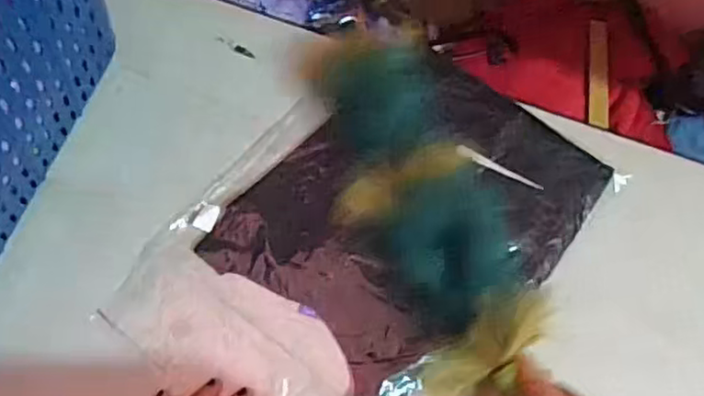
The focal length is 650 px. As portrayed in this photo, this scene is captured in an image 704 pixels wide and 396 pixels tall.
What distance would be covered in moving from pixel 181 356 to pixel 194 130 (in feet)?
0.69

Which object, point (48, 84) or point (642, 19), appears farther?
point (642, 19)

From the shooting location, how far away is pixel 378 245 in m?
0.52

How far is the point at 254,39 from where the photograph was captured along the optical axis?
2.024 feet

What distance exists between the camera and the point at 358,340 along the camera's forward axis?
51.4 centimetres

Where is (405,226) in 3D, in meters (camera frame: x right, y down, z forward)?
(0.043, 0.023, 0.518)

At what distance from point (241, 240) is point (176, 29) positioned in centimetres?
20.9

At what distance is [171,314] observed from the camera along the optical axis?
1.723 ft

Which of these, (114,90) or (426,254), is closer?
(426,254)

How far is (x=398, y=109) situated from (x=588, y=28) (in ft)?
2.12

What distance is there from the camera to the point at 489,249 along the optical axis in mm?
527

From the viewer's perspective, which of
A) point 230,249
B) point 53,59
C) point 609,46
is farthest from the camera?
point 609,46

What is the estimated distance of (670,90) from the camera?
3.517 feet

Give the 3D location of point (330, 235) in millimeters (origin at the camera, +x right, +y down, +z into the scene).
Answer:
(-18, 31, 531)

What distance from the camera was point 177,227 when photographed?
0.55 metres

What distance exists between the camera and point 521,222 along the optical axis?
1.765ft

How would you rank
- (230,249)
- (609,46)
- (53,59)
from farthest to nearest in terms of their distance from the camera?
(609,46) > (230,249) > (53,59)

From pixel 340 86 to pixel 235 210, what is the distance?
5.75 inches

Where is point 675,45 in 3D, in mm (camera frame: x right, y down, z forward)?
(525, -248, 1062)

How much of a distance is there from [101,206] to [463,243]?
12.42 inches

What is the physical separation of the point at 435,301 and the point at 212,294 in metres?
0.18

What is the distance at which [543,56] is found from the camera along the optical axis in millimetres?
1059
